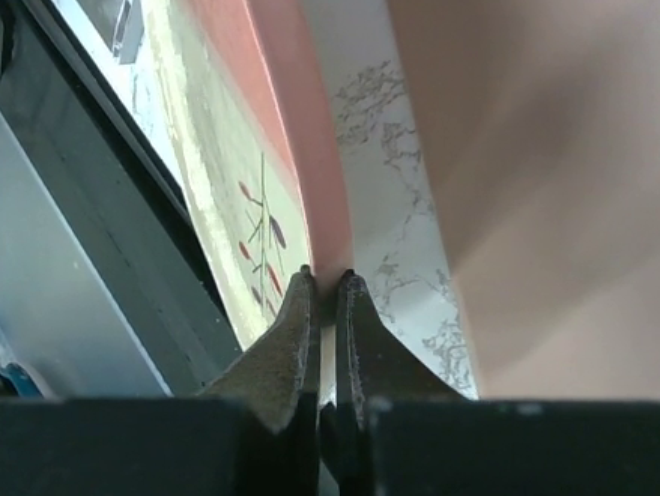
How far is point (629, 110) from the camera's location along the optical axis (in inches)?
6.18

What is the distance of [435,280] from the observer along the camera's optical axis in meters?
0.233

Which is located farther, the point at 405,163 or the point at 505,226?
the point at 405,163

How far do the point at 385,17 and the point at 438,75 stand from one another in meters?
0.032

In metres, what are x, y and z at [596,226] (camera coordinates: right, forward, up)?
(0.080, 0.175, 0.007)

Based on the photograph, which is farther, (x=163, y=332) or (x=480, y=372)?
(x=163, y=332)

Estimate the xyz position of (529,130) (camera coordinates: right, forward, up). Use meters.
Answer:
(0.062, 0.180, 0.037)

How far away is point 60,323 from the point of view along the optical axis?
22.31 inches

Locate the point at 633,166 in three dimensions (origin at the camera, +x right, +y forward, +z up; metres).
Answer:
(0.085, 0.161, 0.023)

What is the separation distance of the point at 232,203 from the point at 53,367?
1.606ft

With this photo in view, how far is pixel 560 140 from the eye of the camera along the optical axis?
17.4 cm

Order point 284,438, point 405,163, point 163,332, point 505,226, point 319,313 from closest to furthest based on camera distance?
1. point 284,438
2. point 319,313
3. point 505,226
4. point 405,163
5. point 163,332

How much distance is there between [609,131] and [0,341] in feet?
2.605

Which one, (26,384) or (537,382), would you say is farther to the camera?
(26,384)

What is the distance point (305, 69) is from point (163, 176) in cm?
26.4

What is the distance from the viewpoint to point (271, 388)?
8.2cm

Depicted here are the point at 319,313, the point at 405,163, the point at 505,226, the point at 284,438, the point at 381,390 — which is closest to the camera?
the point at 284,438

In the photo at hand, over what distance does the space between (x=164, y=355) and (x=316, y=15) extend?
28.0cm

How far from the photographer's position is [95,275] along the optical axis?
469 millimetres

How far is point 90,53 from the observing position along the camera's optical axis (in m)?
0.371

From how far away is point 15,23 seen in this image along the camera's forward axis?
432 mm

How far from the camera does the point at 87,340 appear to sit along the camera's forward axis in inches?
20.85

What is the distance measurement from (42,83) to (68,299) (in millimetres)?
198
